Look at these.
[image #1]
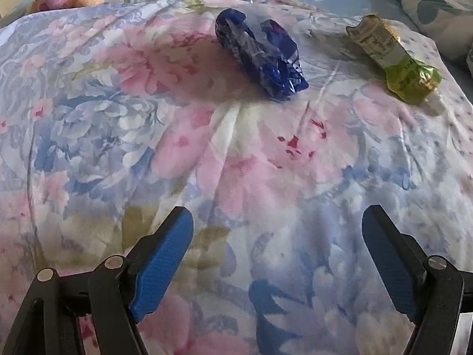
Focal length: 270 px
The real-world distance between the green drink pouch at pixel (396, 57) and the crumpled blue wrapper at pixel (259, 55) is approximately 0.16 m.
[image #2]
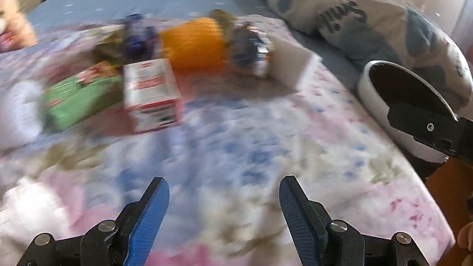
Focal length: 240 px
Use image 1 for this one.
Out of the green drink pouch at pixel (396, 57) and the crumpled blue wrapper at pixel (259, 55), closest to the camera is the crumpled blue wrapper.
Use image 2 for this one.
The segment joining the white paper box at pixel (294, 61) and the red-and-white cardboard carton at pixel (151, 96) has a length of 0.16 m.
